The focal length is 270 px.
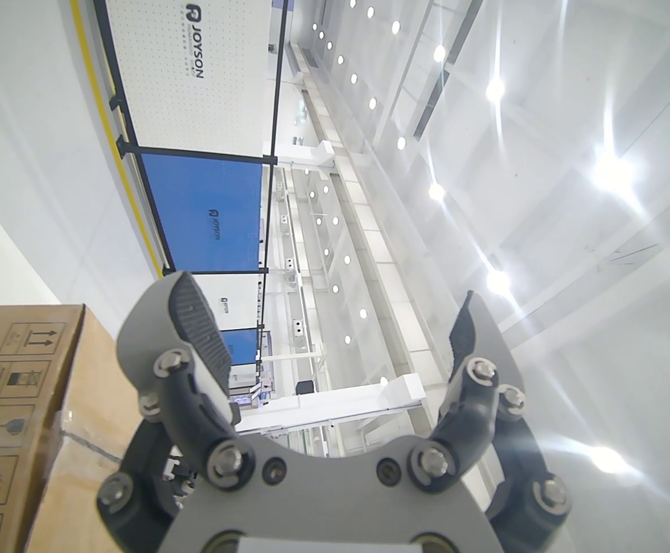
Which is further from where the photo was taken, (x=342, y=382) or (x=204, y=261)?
(x=342, y=382)

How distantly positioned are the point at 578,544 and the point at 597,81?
20.370 ft

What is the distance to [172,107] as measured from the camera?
1830mm

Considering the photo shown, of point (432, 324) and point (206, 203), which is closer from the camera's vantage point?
point (206, 203)

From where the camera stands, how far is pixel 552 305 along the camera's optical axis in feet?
12.820

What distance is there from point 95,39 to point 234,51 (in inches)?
32.29

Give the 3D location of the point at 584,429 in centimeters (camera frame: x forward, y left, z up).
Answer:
(339.2, -335.2, -205.6)

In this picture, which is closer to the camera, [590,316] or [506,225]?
[590,316]

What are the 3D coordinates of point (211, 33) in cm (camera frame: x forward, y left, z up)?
(157.5, 75.6, 148.4)

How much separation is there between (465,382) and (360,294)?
712.3 centimetres

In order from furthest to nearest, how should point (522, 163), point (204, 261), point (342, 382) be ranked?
point (342, 382) > point (522, 163) > point (204, 261)

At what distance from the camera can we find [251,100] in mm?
1901

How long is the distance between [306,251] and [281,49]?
6.734 metres

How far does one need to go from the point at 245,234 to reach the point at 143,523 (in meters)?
2.900

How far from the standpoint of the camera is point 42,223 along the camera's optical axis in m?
1.193

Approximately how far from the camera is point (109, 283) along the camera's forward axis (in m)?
1.828

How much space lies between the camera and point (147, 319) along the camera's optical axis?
0.083 meters

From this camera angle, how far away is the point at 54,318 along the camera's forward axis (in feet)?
0.778

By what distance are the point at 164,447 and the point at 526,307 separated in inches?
202.40

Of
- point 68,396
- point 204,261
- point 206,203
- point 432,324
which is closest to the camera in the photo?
point 68,396

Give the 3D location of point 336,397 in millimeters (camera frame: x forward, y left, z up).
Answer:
(5601, -30, -2513)

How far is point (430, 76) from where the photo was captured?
5.392 meters

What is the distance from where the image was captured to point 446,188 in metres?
5.425
